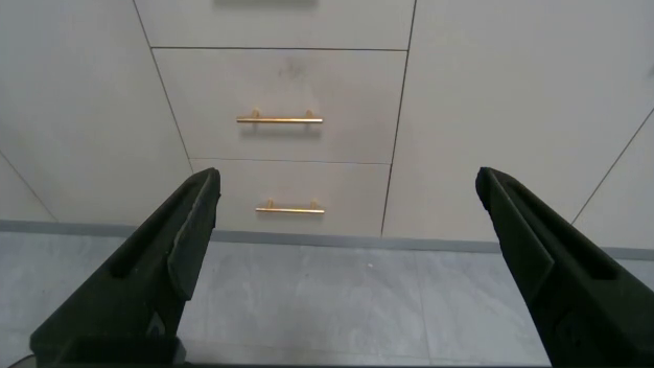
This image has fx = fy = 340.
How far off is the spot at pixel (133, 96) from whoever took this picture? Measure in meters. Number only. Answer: 0.593
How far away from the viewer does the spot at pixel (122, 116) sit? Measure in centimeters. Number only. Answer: 62.4
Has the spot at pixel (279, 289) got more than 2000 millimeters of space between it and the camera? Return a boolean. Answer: False
